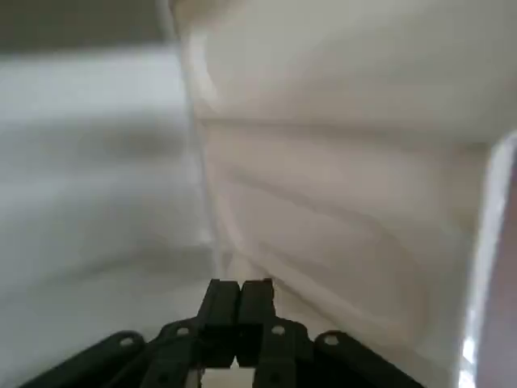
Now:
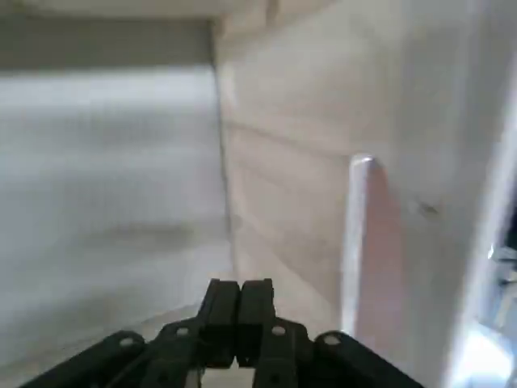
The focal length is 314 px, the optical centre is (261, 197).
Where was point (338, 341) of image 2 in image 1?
on the gripper
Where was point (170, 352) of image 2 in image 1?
on the gripper
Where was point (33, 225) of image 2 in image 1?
out of view
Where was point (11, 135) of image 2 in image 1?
out of view
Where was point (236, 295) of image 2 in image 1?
on the gripper
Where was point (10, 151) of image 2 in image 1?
out of view
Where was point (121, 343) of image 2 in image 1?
on the gripper
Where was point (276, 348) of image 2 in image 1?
on the gripper
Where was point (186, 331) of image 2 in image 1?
on the gripper
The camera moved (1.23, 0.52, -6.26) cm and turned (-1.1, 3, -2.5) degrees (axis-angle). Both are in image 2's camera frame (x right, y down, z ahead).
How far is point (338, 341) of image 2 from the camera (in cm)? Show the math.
Same point in image 1: it moves with the camera, so can't triangulate
Depth by eye: about 9.4 cm
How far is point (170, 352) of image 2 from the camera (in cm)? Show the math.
Same point in image 1: it moves with the camera, so can't triangulate
Depth by eye: about 8.4 cm
